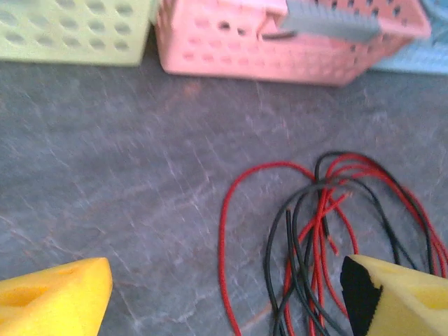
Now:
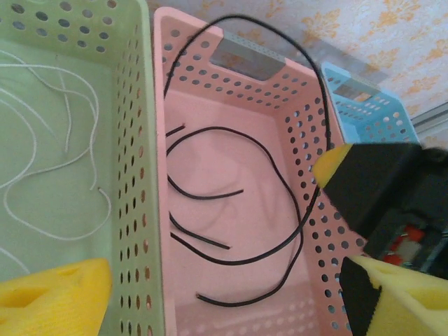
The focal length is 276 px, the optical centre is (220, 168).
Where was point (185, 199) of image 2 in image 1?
out of view
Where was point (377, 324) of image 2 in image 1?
on the gripper
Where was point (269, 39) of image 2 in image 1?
out of view
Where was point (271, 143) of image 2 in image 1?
out of view
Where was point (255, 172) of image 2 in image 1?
out of view
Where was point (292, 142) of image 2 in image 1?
out of view
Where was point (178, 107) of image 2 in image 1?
out of view
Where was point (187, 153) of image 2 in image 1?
out of view
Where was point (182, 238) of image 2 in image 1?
out of view
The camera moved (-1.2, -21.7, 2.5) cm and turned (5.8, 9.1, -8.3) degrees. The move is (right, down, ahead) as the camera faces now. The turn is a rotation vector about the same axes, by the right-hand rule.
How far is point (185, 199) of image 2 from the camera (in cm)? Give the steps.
In image 1: out of view, so can't triangulate
Depth by eye: about 25.6 cm
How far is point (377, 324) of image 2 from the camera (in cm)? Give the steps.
In image 1: it moves with the camera, so can't triangulate
Depth by eye: about 7.2 cm
